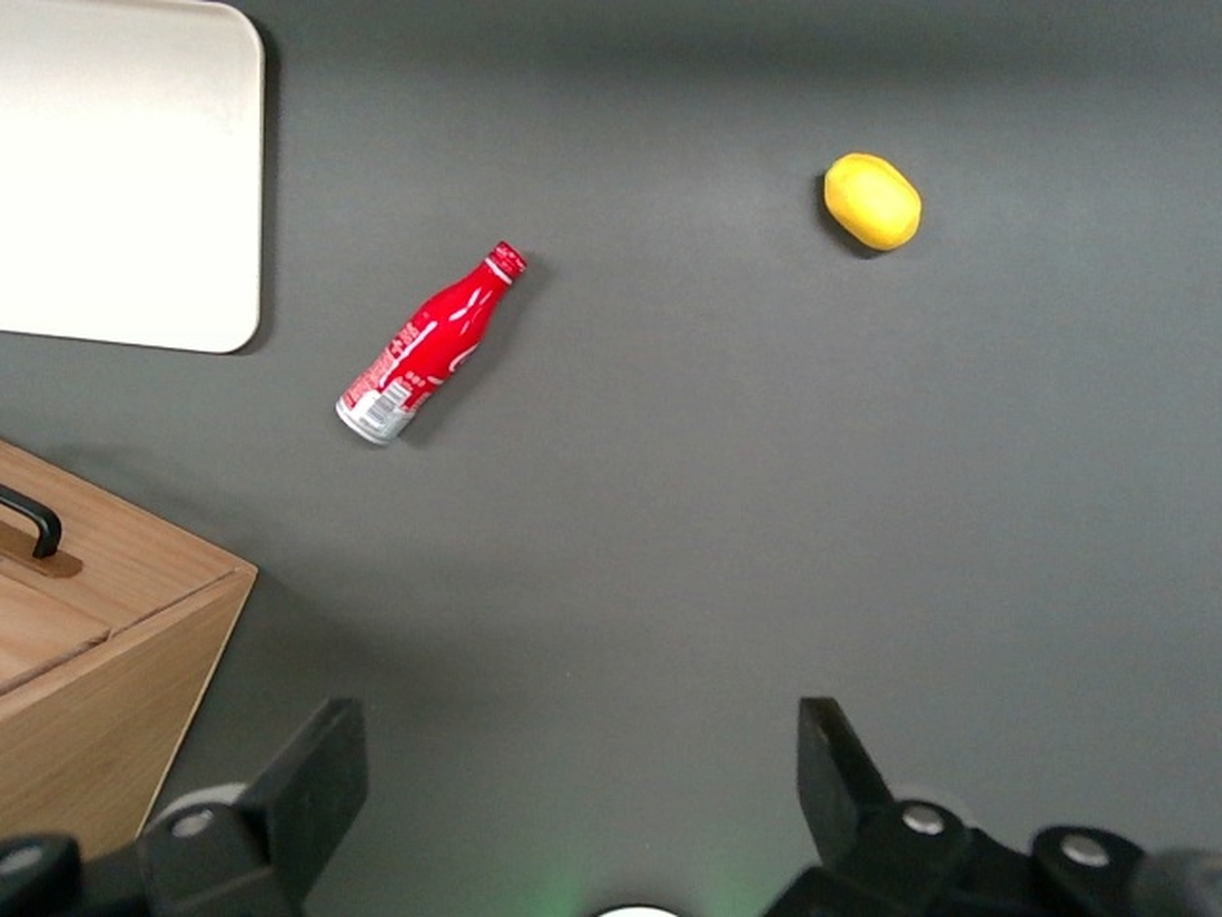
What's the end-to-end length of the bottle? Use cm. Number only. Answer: 18.9
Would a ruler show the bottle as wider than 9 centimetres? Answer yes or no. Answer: No.
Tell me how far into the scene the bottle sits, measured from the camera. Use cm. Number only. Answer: 56.0
